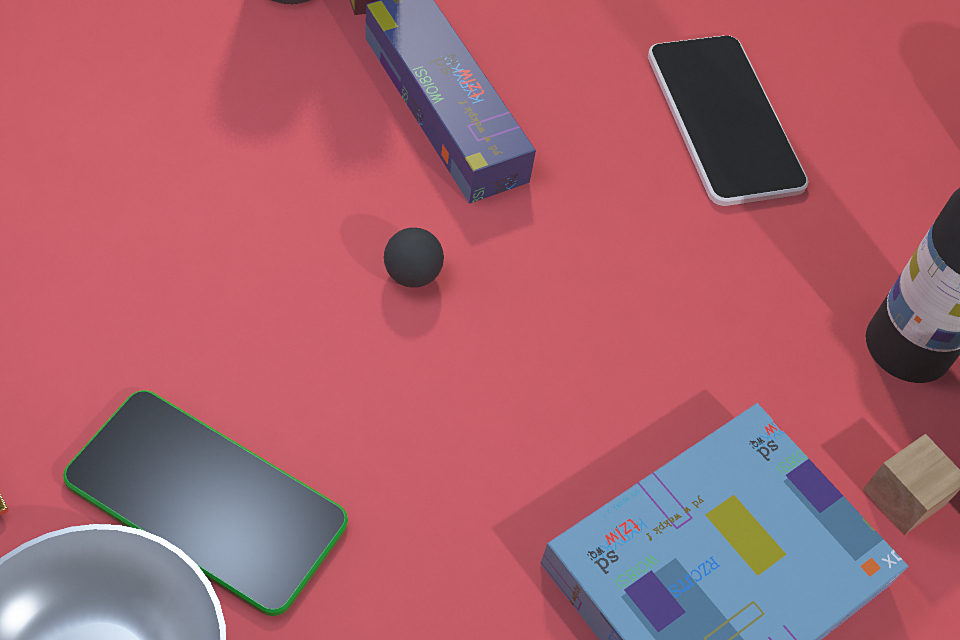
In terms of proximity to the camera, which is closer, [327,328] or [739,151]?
[327,328]

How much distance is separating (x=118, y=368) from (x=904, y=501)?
491 millimetres

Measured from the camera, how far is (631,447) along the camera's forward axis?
2.604 ft

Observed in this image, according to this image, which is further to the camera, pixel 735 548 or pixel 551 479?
pixel 551 479

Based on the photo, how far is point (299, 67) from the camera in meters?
0.944

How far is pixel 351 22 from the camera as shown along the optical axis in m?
0.975

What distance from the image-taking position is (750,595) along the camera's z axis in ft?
2.337

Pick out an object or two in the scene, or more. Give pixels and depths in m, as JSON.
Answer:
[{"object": "phone", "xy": [208, 500], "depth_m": 0.739}, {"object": "ball", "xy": [413, 257], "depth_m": 0.814}]

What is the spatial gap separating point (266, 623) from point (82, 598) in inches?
4.04

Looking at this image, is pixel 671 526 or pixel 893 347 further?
pixel 893 347

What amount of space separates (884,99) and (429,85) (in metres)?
0.362

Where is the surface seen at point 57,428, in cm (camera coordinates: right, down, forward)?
(-25.6, 6.6, 76.4)

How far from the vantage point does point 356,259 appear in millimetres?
853

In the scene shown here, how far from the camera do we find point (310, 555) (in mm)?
726

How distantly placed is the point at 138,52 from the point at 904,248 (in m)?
0.578

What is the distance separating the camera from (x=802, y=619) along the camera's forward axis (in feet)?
2.321

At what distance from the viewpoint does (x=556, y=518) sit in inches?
30.01

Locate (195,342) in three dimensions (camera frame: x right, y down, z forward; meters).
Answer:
(-0.182, 0.014, 0.806)
